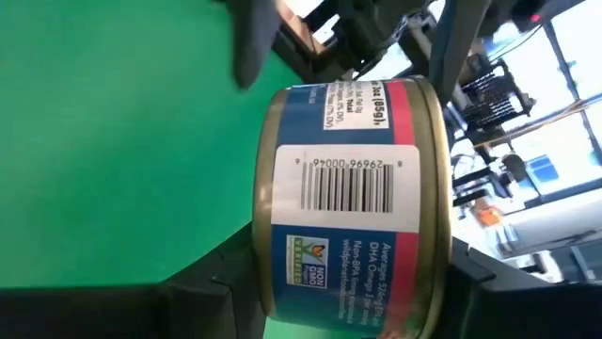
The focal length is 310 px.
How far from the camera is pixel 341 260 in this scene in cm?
6.7

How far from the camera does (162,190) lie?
256 millimetres

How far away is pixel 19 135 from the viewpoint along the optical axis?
198mm

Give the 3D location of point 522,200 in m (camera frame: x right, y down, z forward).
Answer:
(2.679, 0.372, 3.725)

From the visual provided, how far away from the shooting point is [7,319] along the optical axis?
0.036 m

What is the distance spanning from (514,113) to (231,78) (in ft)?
7.329

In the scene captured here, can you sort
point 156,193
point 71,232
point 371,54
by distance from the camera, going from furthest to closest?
point 371,54 > point 156,193 > point 71,232

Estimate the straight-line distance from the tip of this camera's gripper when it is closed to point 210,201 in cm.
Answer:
20.5

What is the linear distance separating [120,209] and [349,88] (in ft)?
0.698

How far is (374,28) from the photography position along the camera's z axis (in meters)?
0.431

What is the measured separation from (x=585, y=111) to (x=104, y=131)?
13.919 ft

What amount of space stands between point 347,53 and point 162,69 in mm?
282

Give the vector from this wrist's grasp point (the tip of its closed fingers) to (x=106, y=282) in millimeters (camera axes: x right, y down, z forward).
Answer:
(-142, 56, 91)

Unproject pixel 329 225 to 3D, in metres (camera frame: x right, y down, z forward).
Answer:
(0.005, 0.012, 0.066)

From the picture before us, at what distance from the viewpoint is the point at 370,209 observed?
0.213 feet

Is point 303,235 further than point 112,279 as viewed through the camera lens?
No

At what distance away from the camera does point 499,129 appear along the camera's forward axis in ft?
6.983

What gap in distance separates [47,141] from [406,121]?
24.4cm

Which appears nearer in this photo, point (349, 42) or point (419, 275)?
point (419, 275)

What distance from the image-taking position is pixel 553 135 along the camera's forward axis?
10.879 ft

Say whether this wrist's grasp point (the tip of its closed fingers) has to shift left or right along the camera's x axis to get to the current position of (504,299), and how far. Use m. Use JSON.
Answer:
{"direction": "right", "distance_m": 0.023}

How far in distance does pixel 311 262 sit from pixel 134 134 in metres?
0.245

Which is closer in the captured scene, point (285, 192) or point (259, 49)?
point (285, 192)

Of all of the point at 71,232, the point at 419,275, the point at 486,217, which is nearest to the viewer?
the point at 419,275

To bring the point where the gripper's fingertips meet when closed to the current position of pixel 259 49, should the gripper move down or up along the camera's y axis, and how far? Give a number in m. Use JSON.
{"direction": "up", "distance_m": 0.072}

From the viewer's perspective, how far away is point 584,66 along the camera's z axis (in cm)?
297.3

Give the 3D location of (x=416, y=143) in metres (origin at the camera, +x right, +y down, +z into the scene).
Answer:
(0.025, -0.006, 0.068)
